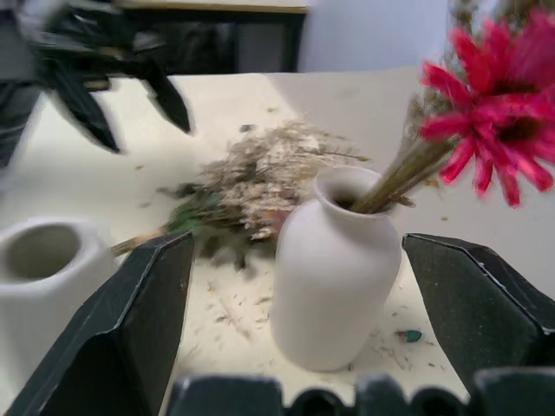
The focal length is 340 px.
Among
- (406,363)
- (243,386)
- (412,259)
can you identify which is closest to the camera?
(243,386)

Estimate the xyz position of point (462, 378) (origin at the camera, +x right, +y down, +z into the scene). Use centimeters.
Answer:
(4.2, 3.9, 7.7)

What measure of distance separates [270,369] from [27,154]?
1.249 feet

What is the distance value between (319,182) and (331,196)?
0.046 feet

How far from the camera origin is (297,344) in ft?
0.749

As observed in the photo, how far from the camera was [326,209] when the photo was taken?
18.5cm

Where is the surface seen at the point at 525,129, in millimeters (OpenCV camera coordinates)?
(75, -23, 102)

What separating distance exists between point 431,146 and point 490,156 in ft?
0.111

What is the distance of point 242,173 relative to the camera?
0.308m

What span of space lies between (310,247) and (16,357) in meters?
0.142

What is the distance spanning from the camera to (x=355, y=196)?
0.203 m

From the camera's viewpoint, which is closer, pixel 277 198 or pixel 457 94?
pixel 457 94

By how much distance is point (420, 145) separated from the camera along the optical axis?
0.144 meters

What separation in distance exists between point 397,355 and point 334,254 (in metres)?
0.131

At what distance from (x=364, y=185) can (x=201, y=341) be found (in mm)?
162

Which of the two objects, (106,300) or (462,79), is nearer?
(106,300)

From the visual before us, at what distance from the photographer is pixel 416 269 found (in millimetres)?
99

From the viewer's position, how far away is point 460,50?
0.109m

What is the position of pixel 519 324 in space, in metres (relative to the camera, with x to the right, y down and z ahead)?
(0.043, 0.021, 0.060)

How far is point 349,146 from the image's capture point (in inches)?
19.87

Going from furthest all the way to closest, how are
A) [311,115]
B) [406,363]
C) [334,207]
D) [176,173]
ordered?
[311,115], [176,173], [406,363], [334,207]

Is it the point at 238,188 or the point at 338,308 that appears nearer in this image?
the point at 338,308

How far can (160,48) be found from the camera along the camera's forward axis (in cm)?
27.4
